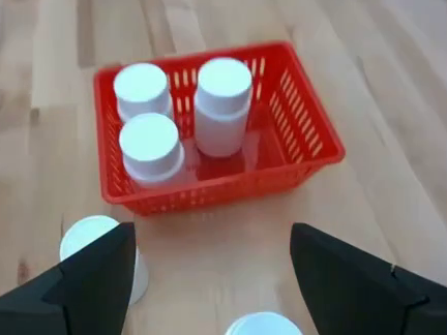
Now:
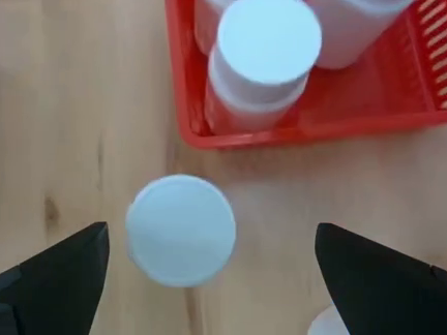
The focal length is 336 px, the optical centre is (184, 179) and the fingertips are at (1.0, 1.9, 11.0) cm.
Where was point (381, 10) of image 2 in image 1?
[228, 118]
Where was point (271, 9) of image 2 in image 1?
[148, 123]
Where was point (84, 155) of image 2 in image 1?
[50, 228]
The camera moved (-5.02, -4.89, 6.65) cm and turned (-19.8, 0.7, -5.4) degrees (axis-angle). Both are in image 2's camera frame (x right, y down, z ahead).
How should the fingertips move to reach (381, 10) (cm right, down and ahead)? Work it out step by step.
Same point in image 1: (228, 118)
Lens distortion: small
Corrected for the turn = (228, 118) rotated by (19.8, -0.7, 5.4) degrees = (242, -10)
Disparity in x = 242 - 381 = -139 px
Pixels from centre = 242 - 184 = 58 px
Depth = (focal length * move right - pixels from centre * move ahead) / disparity = (336 * (-5.02) - 58 * 6.65) / (-139) = (-1686.72 - 385.7) / (-139) = -2072.42 / (-139) = 14.9 cm
Right of the camera = (x - centre x) * depth / focal length = (381 - 184) * 14.9 / 336 = 8.7 cm
Down from the camera = (y - centre y) * depth / focal length = (10 - 179) * 14.9 / 336 = -7.5 cm
Offset = (right, down, depth) - fingertips = (8.7, -7.5, 14.9) - (1.0, 1.9, 11.0) = (7.7, -9.4, 3.9) cm
Would the fingertips close on that exact spot? no
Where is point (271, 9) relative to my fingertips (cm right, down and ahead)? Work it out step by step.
Same point in image 1: (148, 123)
Lens distortion: small
Corrected for the turn = (148, 123) rotated by (19.8, -0.7, 5.4) degrees = (151, -13)
Disparity in x = 151 - 271 = -120 px
Pixels from centre = 151 - 184 = -33 px
Depth = (focal length * move right - pixels from centre * move ahead) / disparity = (336 * (-5.02) - (-33) * 6.65) / (-120) = (-1686.72 - (-219.45)) / (-120) = -1467.27 / (-120) = 12.2 cm
Right of the camera = (x - centre x) * depth / focal length = (271 - 184) * 12.2 / 336 = 3.2 cm
Down from the camera = (y - centre y) * depth / focal length = (9 - 179) * 12.2 / 336 = -6.2 cm
Offset = (right, down, depth) - fingertips = (3.2, -6.2, 12.2) - (1.0, 1.9, 11.0) = (2.2, -8.1, 1.2) cm
Would the fingertips close on that exact spot? no
